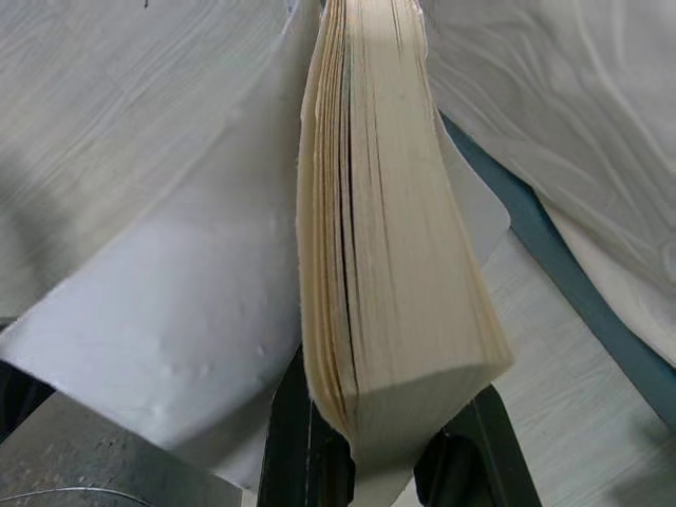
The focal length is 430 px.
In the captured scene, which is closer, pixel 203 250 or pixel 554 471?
pixel 203 250

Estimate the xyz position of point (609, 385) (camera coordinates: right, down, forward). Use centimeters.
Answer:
(39.2, 19.7, 61.3)

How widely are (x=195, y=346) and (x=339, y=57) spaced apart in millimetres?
59

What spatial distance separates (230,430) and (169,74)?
65.0 cm

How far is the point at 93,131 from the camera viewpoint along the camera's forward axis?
0.63 meters

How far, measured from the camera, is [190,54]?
0.61 m

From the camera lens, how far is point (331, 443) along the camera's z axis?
62mm

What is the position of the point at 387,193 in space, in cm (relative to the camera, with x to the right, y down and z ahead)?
(0.8, -0.9, 6.8)

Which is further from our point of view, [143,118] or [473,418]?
[143,118]

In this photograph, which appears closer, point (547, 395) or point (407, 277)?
point (407, 277)

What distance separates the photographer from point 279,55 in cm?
8.6

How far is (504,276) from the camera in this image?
631mm

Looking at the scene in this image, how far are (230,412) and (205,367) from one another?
0.01 metres

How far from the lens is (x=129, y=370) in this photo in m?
0.07

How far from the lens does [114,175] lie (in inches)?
25.14

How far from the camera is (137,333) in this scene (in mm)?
72

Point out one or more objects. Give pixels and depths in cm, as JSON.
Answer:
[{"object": "thick paperback book", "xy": [387, 243], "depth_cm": 6.4}]

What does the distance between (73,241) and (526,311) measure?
684 mm
